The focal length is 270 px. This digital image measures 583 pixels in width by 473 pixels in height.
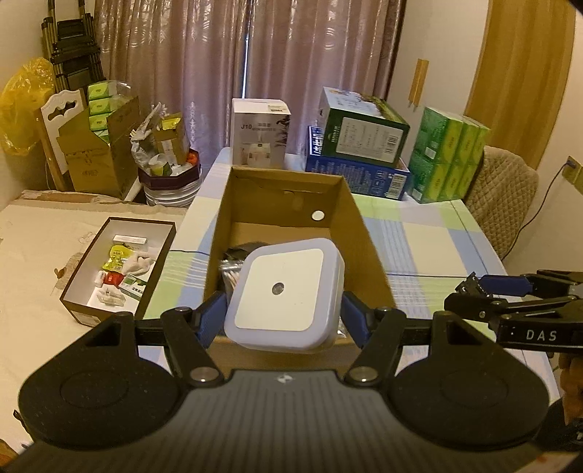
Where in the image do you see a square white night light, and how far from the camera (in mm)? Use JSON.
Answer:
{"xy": [284, 293], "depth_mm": 134}

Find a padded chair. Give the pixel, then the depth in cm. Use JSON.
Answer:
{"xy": [506, 193], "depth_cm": 79.2}

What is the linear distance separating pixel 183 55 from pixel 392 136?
1.378m

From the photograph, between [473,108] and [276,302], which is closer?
[276,302]

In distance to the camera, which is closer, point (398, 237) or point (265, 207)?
point (265, 207)

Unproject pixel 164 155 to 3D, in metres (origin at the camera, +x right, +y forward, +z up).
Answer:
(-0.519, 1.068, 0.328)

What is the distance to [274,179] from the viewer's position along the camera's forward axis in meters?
0.493

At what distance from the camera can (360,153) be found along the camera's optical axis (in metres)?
0.628

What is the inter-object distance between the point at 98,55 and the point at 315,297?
6.783ft

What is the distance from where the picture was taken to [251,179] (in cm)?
49.0

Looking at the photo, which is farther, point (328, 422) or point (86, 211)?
point (86, 211)

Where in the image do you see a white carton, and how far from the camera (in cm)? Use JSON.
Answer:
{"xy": [260, 132], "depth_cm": 61.3}

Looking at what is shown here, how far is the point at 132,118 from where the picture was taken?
1082 mm

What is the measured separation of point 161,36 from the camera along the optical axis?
1.185m

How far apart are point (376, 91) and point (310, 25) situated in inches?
21.64

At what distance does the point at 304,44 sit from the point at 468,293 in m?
1.562

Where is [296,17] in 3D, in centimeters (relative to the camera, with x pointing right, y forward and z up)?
(6.5, 114.9, 116.6)

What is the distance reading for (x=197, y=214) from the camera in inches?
22.18

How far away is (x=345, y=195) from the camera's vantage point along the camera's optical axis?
0.475 meters

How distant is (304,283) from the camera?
0.435 feet

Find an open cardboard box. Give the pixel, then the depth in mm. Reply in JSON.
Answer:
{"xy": [365, 237], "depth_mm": 385}
